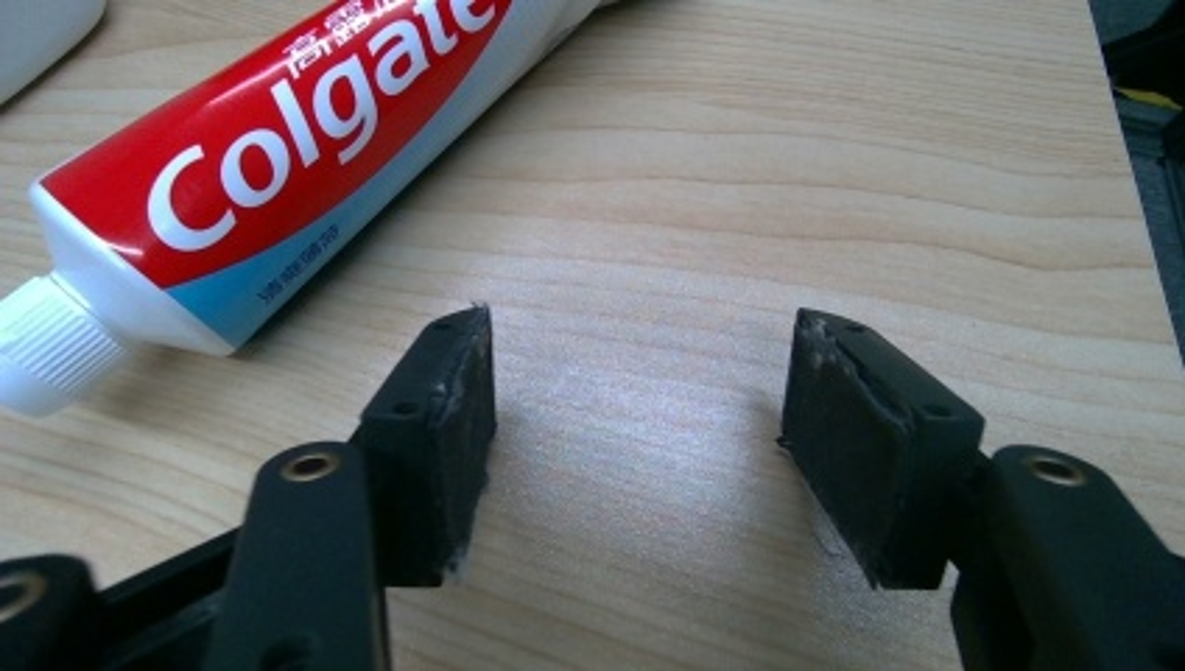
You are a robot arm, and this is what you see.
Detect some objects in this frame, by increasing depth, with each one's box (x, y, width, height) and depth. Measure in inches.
1. red white toothpaste tube: [0, 0, 604, 414]; 3.5 in
2. white plastic object: [0, 277, 126, 140]; 3.5 in

